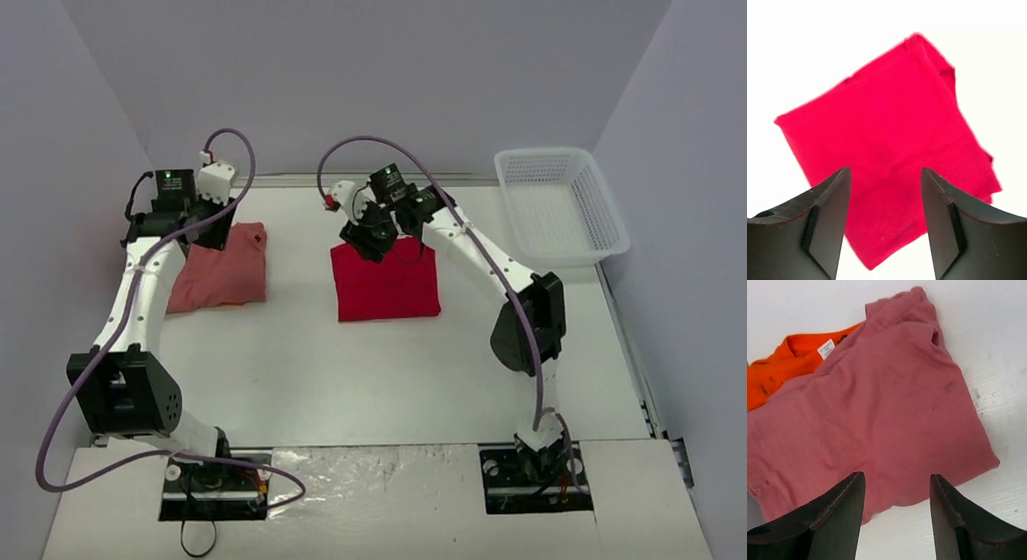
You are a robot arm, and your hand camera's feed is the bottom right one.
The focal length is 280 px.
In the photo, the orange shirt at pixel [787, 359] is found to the left of the gripper.
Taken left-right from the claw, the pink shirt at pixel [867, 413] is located 4.1 centimeters left.
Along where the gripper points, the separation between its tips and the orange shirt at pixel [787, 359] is 22.9 centimeters.
